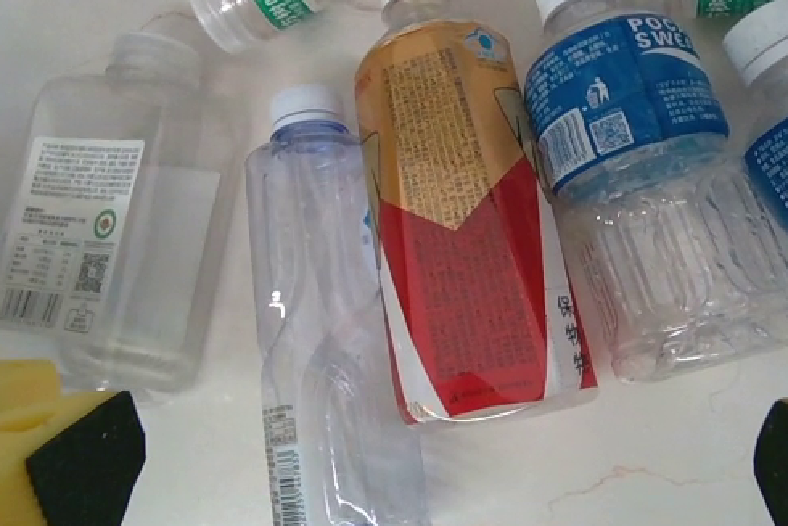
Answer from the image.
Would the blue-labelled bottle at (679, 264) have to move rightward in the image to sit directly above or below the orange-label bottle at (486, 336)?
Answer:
no
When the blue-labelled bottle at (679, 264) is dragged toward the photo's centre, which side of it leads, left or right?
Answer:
left
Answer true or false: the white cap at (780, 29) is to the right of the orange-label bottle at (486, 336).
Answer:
true
